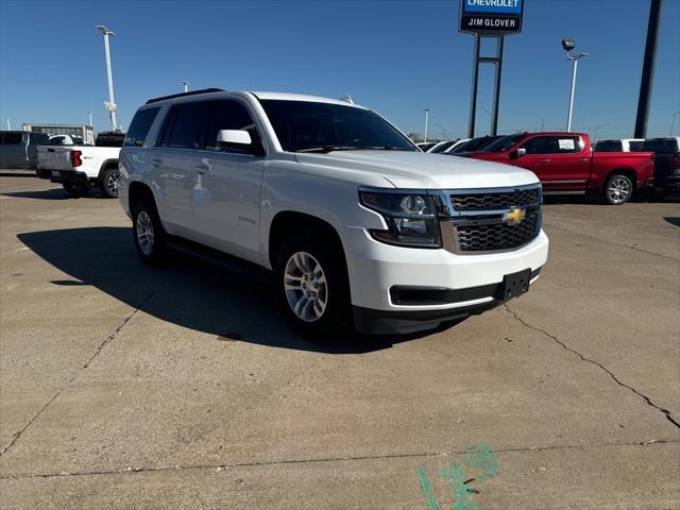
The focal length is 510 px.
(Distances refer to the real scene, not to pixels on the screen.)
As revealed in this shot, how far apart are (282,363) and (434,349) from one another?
1.20 metres

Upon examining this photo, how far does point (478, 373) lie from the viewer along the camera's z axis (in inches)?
140

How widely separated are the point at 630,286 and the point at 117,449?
563 centimetres

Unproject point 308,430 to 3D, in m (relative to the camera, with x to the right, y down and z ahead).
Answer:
(-0.17, 0.98, 2.82)

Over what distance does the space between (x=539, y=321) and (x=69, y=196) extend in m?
14.2

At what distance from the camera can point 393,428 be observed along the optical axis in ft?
9.33

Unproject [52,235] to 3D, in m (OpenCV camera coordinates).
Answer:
(-4.84, -0.33, 8.51)

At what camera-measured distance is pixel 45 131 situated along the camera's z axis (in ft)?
118

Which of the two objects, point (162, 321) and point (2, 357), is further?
point (162, 321)

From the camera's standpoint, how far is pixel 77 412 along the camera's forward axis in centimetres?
297

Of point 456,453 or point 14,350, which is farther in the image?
point 14,350

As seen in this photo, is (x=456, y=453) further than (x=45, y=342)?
No

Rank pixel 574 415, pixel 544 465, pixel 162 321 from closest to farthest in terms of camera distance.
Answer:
1. pixel 544 465
2. pixel 574 415
3. pixel 162 321

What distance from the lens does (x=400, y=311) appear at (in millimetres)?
3322

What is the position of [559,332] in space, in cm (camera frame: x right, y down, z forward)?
(191, 67, 439)

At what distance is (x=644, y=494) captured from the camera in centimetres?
234

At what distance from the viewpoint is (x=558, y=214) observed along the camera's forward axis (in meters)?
12.5

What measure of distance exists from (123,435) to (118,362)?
1.00 meters

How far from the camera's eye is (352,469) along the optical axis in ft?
8.19

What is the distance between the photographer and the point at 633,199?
16.0 meters

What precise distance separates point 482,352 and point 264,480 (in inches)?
84.2

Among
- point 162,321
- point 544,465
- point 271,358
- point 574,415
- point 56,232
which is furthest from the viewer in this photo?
point 56,232

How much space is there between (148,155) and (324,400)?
4155 millimetres
